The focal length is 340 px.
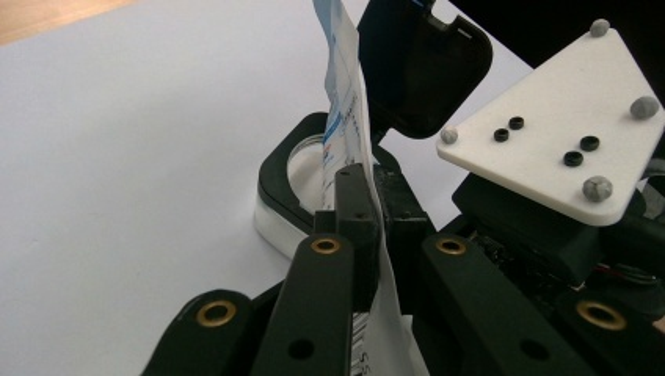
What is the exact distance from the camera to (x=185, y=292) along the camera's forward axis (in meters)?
0.228

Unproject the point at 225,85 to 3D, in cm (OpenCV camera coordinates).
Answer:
(-9.9, -9.4, 31.1)

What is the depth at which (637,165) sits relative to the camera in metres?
0.083

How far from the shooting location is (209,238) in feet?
0.813

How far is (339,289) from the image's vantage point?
0.203 ft

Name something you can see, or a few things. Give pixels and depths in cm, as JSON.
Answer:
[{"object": "small black-rimmed container", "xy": [294, 184], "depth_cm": 19.4}]

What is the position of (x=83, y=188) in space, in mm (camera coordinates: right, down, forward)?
(-177, 0, 241)

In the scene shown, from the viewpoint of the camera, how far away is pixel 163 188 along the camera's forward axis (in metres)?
0.255

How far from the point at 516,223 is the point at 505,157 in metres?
0.022

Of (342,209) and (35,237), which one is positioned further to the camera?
(35,237)

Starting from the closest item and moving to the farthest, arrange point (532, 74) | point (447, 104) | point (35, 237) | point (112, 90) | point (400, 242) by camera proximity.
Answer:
point (400, 242) → point (532, 74) → point (447, 104) → point (35, 237) → point (112, 90)

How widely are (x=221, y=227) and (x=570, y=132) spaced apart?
222 mm

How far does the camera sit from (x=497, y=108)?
0.113m

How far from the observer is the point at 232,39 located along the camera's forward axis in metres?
0.338

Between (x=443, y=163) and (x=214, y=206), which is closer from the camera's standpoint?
(x=214, y=206)

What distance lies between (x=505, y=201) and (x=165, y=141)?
0.832 feet

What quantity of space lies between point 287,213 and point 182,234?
0.331 ft

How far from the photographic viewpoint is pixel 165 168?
0.263 meters
